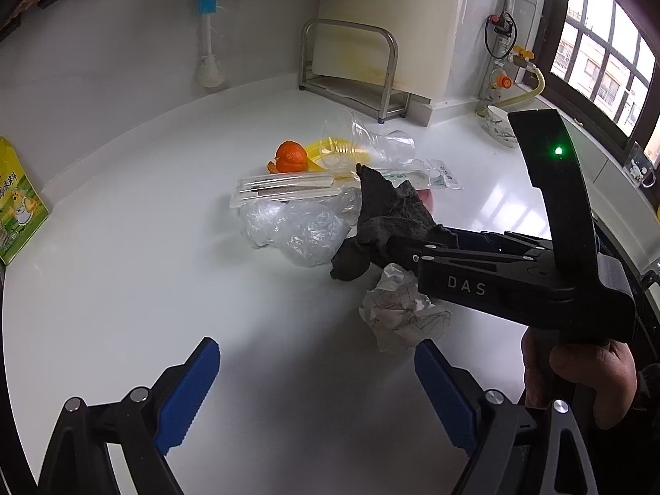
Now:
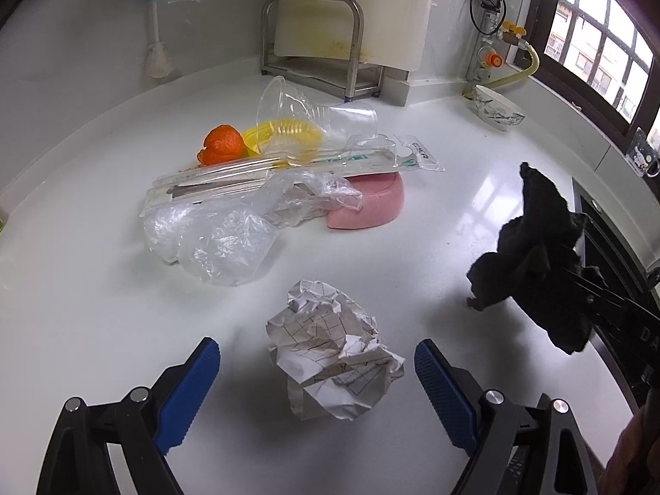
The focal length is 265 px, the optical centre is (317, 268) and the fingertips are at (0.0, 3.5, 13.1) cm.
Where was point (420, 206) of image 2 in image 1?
[445, 217]
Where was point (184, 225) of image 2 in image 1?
[280, 218]
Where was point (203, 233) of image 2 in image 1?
[300, 225]
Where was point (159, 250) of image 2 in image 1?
[256, 236]
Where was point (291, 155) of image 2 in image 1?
[352, 171]
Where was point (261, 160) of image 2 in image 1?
[326, 172]
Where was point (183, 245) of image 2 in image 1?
[279, 234]
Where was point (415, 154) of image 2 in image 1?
[442, 176]
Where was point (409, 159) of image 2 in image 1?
[438, 179]
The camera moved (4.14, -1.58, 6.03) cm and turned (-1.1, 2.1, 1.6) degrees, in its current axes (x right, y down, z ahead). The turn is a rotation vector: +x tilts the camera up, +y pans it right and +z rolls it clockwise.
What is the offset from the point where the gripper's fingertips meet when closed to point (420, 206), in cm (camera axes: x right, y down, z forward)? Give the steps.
Match in image 1: (445, 217)
Lens distortion: too large to triangulate
Depth ≈ 21.2 cm
Right of the camera ≈ 8.9 cm
Down from the camera ≈ -5.4 cm
Offset = (right, down, depth) − fingertips = (8.9, -5.4, 21.2) − (0.0, 3.5, 13.1) = (8.9, -8.9, 8.1) cm
Between the fingers? no
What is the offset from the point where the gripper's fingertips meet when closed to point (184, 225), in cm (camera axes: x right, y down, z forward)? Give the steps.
Match in image 1: (280, 218)
Lens distortion: too large to triangulate
Depth ≈ 13.8 cm
Right of the camera ≈ -7.7 cm
Down from the camera ≈ -2.5 cm
Offset = (right, down, depth) − fingertips = (-7.7, -2.5, 13.8) − (0.0, 3.5, 13.1) = (-7.7, -6.0, 0.7) cm
Between the fingers? no
